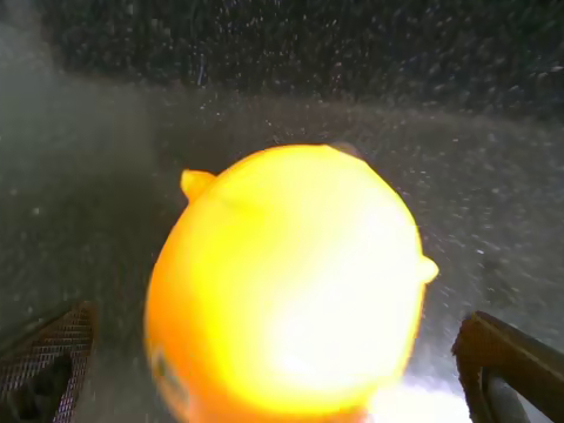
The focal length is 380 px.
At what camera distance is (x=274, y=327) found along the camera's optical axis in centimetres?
7.8

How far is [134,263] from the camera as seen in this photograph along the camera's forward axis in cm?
19.5

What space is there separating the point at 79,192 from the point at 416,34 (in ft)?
0.72

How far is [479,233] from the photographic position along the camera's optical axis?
0.681ft

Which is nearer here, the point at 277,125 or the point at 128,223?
the point at 128,223

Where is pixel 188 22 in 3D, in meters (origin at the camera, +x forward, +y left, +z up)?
(0.238, 0.059, 0.120)

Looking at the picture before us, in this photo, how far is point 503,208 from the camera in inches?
8.31

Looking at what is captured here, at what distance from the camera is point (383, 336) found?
0.09m

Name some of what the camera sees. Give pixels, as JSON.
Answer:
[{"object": "round orange toy", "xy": [288, 282]}]

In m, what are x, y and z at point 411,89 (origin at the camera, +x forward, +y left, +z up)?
(0.228, -0.076, 0.071)

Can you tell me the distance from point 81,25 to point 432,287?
10.29 inches

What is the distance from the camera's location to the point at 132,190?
206 millimetres

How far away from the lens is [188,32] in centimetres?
23.6

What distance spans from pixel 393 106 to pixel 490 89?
0.06 m

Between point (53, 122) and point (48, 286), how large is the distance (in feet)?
0.31

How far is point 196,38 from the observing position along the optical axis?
0.770 feet

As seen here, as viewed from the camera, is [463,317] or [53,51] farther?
[53,51]
